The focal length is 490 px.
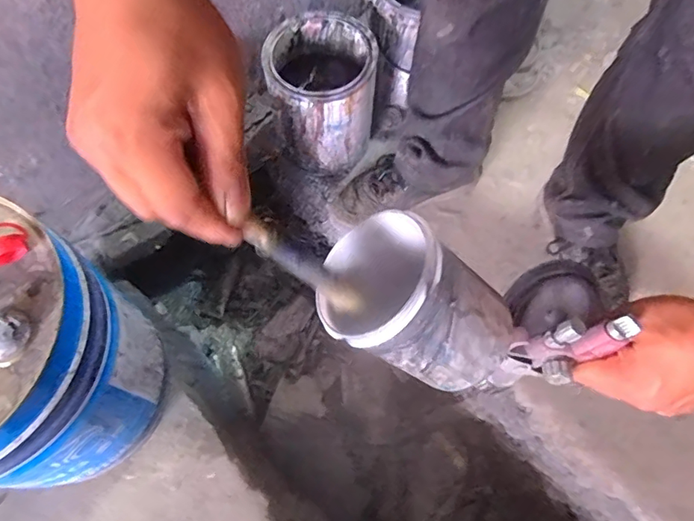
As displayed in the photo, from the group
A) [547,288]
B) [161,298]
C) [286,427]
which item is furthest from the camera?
[161,298]

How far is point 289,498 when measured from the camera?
74.6cm

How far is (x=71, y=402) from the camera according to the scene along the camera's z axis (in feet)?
1.443

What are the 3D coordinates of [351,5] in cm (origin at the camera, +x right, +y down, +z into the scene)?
(0.6, -50.4, 97.1)

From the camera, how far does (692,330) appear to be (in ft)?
1.162

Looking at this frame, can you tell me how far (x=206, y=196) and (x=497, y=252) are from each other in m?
0.666

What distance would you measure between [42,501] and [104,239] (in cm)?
40.7

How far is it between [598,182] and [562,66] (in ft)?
1.362

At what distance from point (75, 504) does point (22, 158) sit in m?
0.484

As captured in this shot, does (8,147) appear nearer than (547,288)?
No

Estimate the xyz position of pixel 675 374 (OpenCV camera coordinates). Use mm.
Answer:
(226, 79, 358)

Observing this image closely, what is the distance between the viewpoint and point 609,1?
105.5 cm

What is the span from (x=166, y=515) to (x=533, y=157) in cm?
82.1

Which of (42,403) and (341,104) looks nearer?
(42,403)

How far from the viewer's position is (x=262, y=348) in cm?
96.3

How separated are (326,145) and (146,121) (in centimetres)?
61.0

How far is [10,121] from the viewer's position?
60.4 centimetres

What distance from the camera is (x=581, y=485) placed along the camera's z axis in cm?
75.1

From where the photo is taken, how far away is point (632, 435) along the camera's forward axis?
71.3 cm

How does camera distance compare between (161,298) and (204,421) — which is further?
(161,298)

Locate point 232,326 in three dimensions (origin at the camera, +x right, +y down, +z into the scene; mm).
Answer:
(-244, 138, 1021)

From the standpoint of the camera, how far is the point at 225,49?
0.662ft

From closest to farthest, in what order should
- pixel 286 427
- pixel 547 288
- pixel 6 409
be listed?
pixel 6 409
pixel 547 288
pixel 286 427
